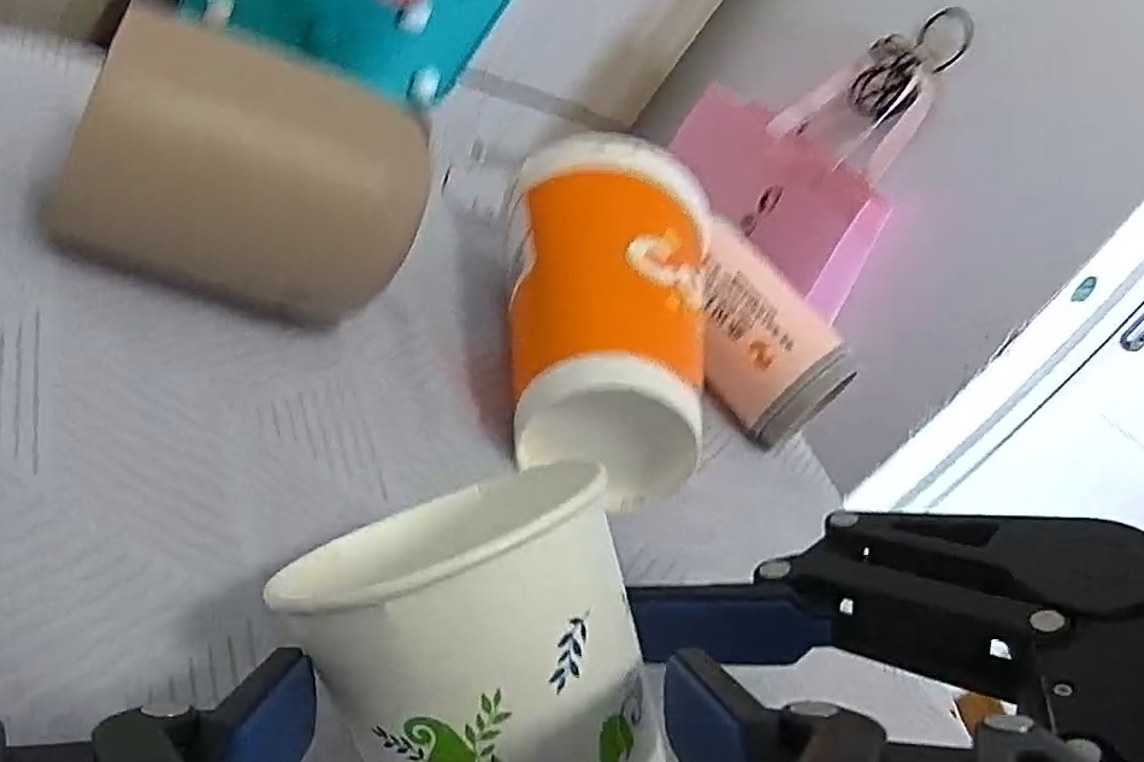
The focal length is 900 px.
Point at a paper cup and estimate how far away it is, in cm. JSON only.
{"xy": [470, 628], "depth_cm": 13.1}
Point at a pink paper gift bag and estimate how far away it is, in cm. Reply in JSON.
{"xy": [771, 172], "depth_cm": 96.8}
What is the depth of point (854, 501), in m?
0.94
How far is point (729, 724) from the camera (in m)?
0.11
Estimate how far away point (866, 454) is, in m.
0.92
